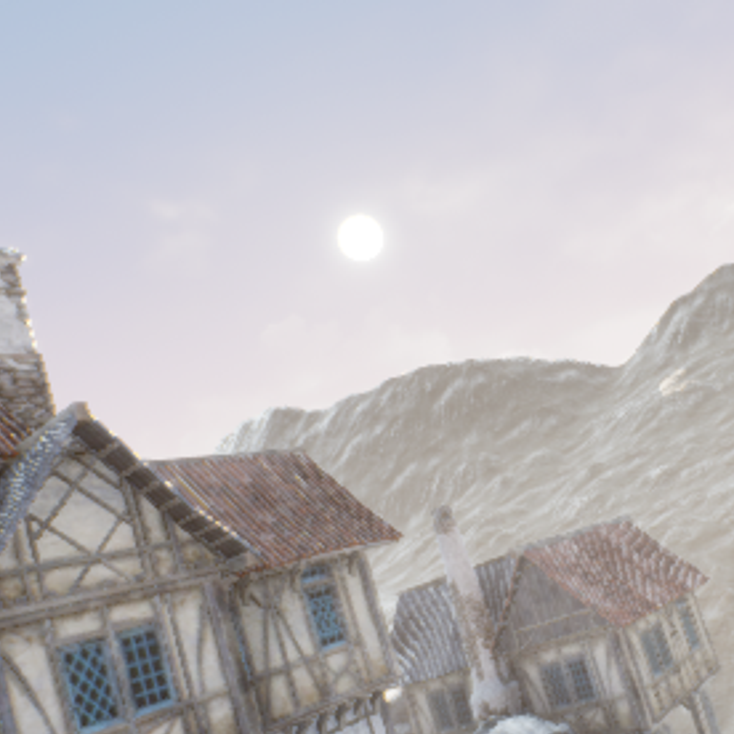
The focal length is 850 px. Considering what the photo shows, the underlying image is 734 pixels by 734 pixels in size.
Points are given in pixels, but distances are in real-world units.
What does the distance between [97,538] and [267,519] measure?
4861 millimetres

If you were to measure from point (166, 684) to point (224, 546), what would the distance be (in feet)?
8.29

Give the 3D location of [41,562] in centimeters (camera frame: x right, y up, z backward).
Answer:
(-473, -306, -1406)

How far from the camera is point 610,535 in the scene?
28525mm

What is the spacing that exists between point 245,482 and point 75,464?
555 cm

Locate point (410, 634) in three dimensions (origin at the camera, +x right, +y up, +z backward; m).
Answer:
(1.72, -9.65, -30.07)

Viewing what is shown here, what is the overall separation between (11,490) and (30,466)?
48 cm

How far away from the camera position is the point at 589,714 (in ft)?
77.8

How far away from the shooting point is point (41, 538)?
14221mm

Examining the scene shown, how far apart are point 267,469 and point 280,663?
5.15m

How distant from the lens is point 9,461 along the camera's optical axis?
1626cm

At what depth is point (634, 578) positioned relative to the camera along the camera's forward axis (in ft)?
85.3

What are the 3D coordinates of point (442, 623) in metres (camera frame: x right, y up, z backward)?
(2.77, -9.06, -29.21)

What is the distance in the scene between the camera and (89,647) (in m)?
13.9

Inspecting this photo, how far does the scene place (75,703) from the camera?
13.4 m

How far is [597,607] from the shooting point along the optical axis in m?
23.2

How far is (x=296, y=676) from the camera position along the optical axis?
56.4ft
